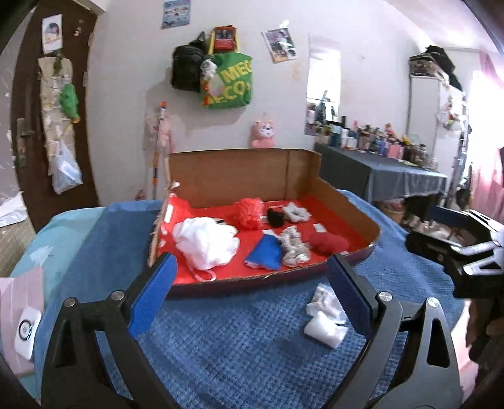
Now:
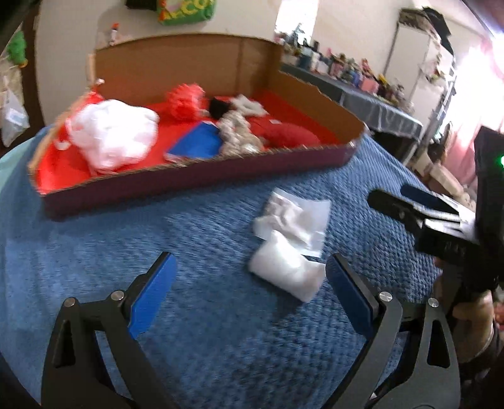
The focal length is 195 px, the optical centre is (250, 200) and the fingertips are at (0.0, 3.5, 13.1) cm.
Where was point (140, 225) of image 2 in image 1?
[236, 309]
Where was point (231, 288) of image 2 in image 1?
[293, 342]
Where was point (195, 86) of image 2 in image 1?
[258, 201]
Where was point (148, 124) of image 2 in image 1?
[234, 239]
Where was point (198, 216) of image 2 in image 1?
[273, 303]
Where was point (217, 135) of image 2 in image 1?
[279, 247]
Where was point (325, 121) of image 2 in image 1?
[354, 225]
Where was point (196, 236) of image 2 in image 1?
[272, 315]
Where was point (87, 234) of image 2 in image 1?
[196, 311]
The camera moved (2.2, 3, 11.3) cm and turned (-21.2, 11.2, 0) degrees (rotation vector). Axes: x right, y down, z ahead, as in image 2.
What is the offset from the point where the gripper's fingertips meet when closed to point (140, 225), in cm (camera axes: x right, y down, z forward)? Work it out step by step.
Match in image 1: (236, 309)
Lens distortion: too large to triangulate
Depth ≈ 13.7 cm
Right of the camera ≈ -8.7 cm
Down from the camera ≈ 2.0 cm
Offset = (right, down, depth) − fingertips = (-8.7, 2.0, 13.7) − (0.0, 3.5, 13.1) = (-8.7, -1.5, 0.6) cm
Between the fingers? no
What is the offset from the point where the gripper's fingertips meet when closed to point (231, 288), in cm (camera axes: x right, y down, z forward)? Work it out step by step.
Match in image 1: (293, 342)
Lens distortion: too large to triangulate
Depth ≈ 11.8 cm
Right of the camera ≈ -1.2 cm
Down from the camera ≈ 5.8 cm
Offset = (right, down, depth) − fingertips = (-1.2, 5.8, 11.8) − (0.0, 3.5, 13.1) = (-1.2, 2.3, -1.3) cm
Between the fingers? no
